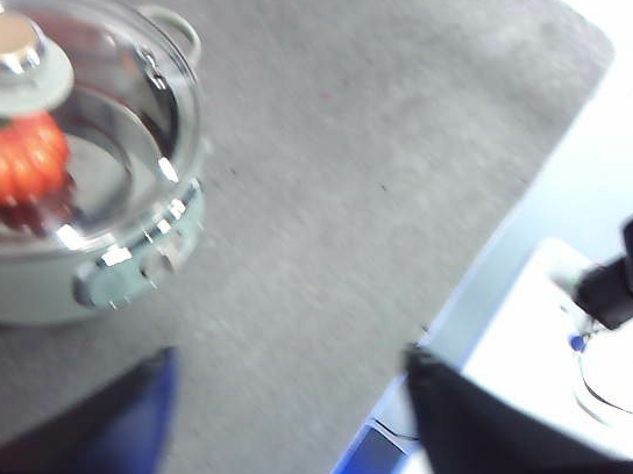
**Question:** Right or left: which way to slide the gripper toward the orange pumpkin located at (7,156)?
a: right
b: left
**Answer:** b

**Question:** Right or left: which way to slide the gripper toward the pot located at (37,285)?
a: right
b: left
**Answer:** b

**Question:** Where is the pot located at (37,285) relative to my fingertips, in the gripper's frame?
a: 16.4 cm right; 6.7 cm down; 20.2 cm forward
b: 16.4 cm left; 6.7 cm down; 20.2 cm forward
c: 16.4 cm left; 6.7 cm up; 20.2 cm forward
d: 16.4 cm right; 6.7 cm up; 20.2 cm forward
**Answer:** b

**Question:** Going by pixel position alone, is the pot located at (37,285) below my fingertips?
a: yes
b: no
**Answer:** b

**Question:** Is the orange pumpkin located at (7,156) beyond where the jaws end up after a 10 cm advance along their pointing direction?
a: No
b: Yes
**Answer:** b

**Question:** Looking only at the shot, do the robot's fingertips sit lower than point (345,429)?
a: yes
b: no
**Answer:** b

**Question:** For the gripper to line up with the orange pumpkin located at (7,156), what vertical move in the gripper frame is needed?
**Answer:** 0.6 cm up

